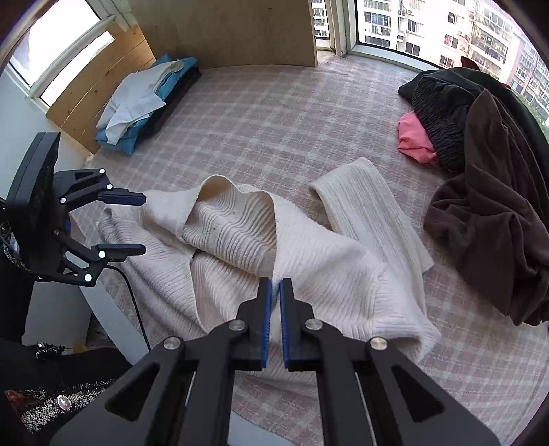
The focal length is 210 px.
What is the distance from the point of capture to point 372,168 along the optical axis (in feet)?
0.73

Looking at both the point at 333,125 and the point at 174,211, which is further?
the point at 333,125

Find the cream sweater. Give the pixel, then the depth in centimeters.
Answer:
[309, 268], 15.2 centimeters

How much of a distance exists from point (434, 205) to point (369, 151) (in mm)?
114

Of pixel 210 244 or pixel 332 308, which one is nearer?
pixel 332 308

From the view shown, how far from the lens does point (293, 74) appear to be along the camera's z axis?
1.143 feet

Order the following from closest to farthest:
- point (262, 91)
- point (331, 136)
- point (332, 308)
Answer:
point (332, 308) < point (331, 136) < point (262, 91)

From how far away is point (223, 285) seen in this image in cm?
18.9

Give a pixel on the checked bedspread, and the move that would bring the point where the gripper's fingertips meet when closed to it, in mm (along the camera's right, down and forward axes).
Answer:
(275,113), offset (-2, -229, 186)

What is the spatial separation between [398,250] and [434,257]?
5.1 cm

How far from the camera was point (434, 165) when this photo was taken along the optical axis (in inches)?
8.72

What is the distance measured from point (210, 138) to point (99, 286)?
361 mm

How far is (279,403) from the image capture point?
180mm

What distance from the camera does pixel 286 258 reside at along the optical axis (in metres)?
0.15

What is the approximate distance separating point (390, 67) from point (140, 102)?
1.837 feet

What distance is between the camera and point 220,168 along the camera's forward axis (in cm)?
29.9

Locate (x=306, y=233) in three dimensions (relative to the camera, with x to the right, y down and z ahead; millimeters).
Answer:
(25, 3, 171)

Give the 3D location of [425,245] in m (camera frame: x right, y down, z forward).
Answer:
(0.176, 0.019, 0.200)

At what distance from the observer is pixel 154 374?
53mm
